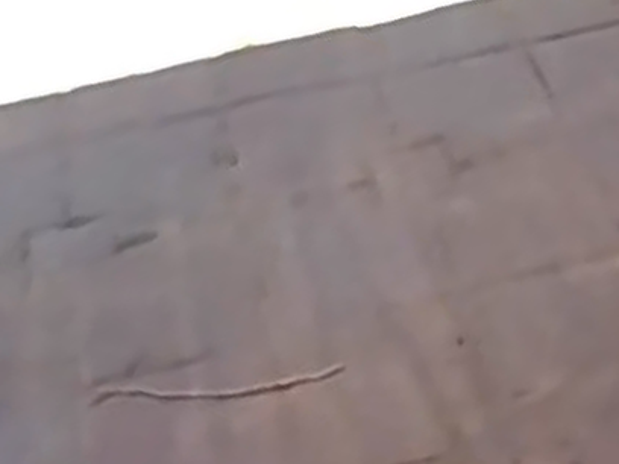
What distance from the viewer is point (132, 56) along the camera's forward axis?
1.966 m

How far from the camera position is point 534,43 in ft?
5.418

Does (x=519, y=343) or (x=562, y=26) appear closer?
(x=519, y=343)

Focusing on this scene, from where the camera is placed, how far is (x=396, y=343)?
1.238 metres

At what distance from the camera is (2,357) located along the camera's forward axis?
4.344 feet

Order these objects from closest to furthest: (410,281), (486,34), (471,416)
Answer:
(471,416), (410,281), (486,34)

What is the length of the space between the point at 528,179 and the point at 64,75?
2.751ft

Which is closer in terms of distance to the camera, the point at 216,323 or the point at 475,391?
the point at 475,391

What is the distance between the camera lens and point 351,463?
1.147 m

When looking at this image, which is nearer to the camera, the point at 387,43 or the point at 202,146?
the point at 202,146

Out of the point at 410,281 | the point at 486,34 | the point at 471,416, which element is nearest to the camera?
the point at 471,416

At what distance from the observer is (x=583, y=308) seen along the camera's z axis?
1.205 metres

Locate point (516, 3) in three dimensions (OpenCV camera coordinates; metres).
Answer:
(0.300, -0.332, 1.712)

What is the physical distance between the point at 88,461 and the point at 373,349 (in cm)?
29.8

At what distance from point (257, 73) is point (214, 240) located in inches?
13.15

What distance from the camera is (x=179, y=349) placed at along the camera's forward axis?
1.289m

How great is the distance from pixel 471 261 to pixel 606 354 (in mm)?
191

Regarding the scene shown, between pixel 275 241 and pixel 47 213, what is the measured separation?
0.944ft

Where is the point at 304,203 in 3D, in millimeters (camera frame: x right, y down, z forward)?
(-5, -34, 1451)

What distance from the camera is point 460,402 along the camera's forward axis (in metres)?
1.169

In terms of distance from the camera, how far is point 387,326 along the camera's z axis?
4.122 feet

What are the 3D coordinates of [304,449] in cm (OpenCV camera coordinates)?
(-0.4, 21.0, 117.1)

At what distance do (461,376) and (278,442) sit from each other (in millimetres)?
190
